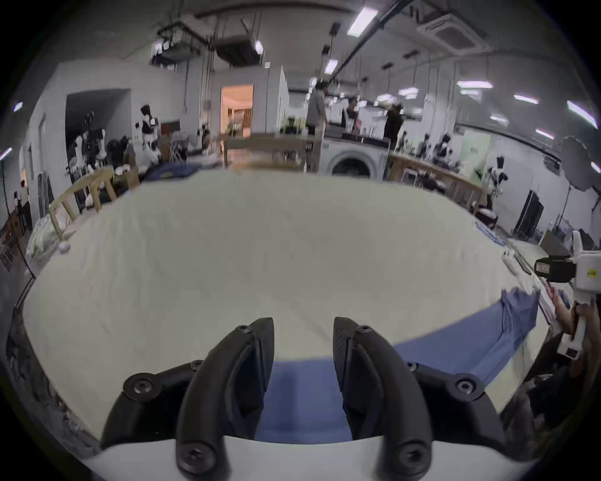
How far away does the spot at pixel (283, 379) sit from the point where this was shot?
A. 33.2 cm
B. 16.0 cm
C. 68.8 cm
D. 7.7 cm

B

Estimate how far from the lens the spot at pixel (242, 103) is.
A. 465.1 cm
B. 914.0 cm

A

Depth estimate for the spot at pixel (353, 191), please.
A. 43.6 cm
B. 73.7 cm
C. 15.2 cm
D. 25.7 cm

B

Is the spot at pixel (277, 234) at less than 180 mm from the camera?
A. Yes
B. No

B

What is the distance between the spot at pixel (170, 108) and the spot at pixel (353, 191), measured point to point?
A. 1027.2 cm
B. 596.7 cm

B

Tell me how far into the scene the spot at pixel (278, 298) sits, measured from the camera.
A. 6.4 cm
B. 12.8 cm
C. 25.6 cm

C

